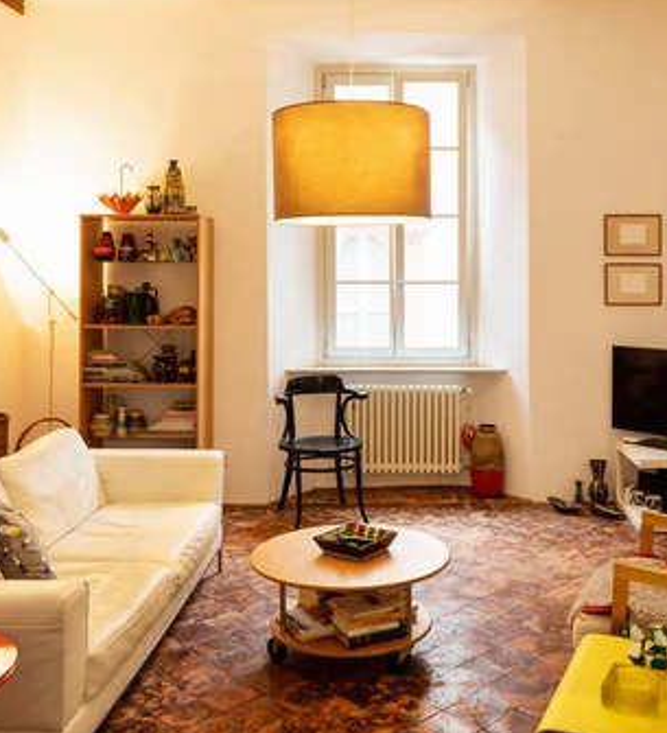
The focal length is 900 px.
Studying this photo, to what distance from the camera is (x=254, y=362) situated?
618 centimetres

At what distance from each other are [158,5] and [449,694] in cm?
490

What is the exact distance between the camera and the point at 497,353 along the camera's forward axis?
21.5 ft

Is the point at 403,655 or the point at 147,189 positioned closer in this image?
the point at 403,655

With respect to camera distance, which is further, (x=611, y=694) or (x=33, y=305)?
(x=33, y=305)

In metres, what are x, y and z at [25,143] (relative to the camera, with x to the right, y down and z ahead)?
(-2.09, -1.51, 6.24)

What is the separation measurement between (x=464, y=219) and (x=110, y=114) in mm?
2629

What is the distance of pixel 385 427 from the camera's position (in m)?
6.56

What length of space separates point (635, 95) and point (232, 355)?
10.5ft

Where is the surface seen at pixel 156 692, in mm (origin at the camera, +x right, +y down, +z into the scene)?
(-655, 1210, 3318)

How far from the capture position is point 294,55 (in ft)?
21.2

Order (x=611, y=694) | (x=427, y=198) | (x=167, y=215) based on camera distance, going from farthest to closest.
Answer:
(x=167, y=215) → (x=427, y=198) → (x=611, y=694)

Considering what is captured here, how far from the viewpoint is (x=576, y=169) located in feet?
19.5

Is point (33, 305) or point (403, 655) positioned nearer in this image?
point (403, 655)

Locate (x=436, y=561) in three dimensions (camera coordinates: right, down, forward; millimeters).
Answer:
(408, 770, 3498)

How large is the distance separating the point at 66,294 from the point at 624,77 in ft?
13.2

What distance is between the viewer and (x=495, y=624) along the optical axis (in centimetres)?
393

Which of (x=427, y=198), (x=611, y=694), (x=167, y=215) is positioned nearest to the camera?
(x=611, y=694)

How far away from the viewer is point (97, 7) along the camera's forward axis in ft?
20.3

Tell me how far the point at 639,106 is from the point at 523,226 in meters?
1.08

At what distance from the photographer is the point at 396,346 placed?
6.86 meters

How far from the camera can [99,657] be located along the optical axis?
2757mm

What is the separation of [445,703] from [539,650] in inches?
24.8
